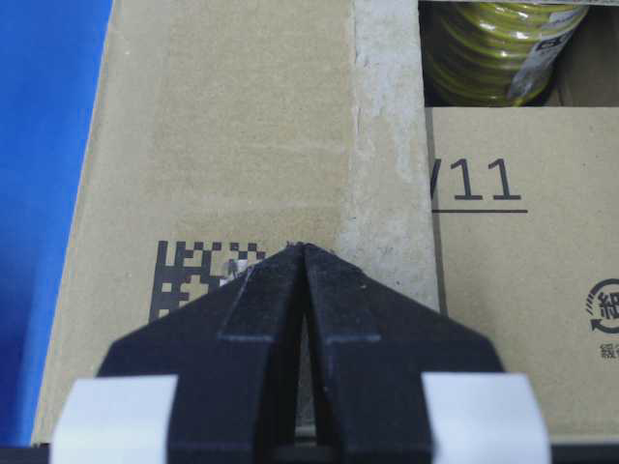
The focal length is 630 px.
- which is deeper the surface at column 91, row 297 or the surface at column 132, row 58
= surface at column 132, row 58
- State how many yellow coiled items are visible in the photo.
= There is one yellow coiled item.
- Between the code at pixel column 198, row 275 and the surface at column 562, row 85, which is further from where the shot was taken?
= surface at column 562, row 85
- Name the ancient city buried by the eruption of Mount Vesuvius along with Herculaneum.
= Pompeii
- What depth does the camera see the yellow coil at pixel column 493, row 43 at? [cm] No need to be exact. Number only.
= 22
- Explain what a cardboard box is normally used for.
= It is normally used for packing, storing or shipping goods.
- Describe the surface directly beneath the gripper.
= Brown cardboard
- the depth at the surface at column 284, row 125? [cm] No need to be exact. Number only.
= 18
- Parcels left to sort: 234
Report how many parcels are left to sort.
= 234 parcels
